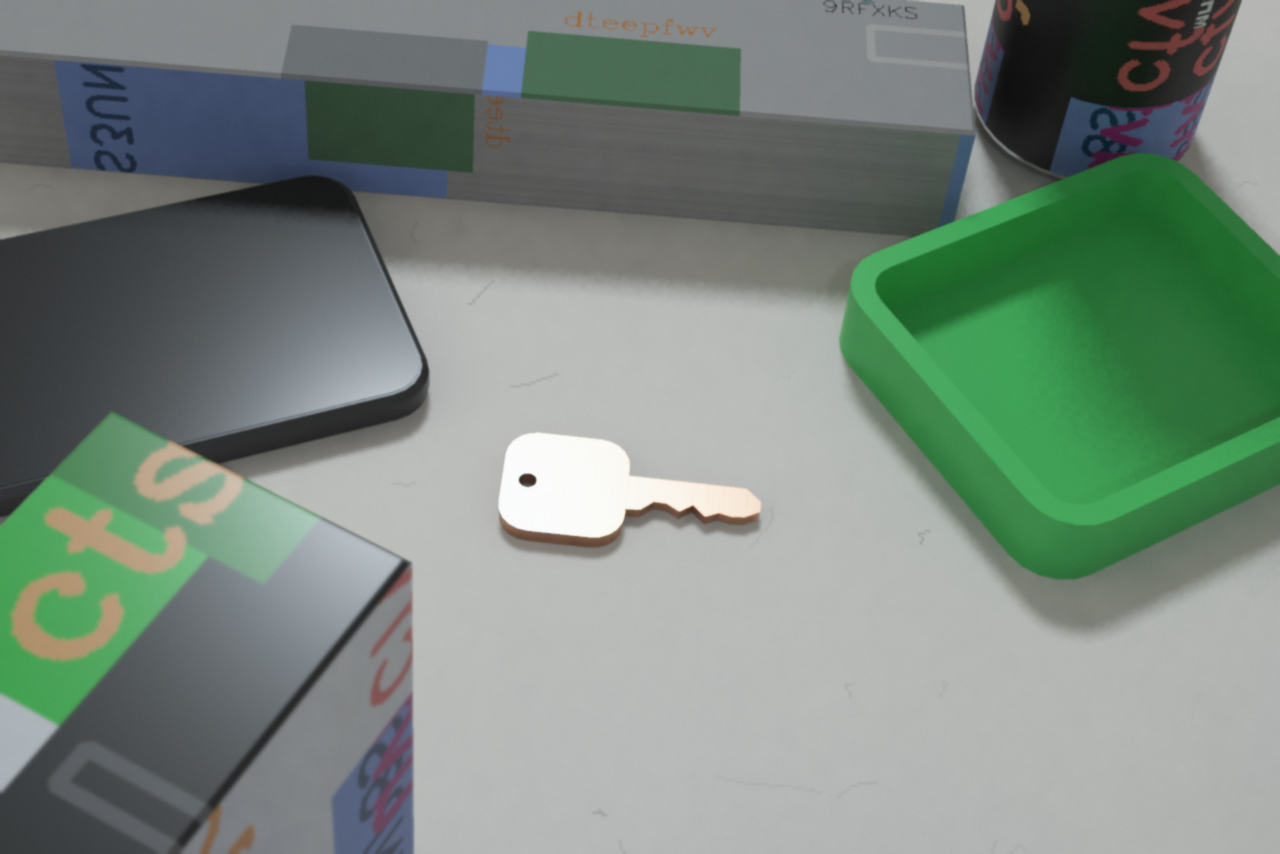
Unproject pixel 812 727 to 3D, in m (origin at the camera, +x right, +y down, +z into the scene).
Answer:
(0.032, 0.056, 0.418)

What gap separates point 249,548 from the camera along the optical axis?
0.760 feet

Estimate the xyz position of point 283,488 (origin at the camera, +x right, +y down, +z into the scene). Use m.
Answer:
(-0.071, 0.012, 0.445)

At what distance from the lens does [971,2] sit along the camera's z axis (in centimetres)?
56.2

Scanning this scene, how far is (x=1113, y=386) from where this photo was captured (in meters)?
0.48

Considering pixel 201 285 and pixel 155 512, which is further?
pixel 201 285

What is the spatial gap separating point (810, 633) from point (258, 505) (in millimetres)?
212

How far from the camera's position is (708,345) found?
1.572 ft

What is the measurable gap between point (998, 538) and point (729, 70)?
0.392 feet

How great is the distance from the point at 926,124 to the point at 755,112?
0.04 metres

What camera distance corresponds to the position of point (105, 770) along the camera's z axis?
8.41 inches

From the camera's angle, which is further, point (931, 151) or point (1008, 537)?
point (931, 151)

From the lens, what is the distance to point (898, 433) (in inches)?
18.38

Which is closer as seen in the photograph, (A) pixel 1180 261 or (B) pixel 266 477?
(B) pixel 266 477

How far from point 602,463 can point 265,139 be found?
0.11m

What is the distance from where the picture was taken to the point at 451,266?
19.24 inches

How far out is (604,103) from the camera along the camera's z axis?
0.48 meters

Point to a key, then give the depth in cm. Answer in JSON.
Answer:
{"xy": [598, 493], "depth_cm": 44.6}
